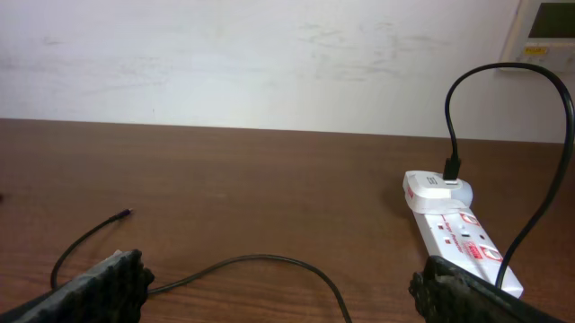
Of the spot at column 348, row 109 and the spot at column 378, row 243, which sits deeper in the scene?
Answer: the spot at column 348, row 109
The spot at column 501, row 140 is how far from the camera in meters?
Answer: 0.602 metres
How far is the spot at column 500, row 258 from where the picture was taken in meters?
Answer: 0.294 metres
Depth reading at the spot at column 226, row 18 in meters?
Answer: 0.542 metres
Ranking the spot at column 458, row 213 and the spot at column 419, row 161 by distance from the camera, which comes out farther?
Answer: the spot at column 419, row 161
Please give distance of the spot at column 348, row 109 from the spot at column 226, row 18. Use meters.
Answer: 0.294 metres
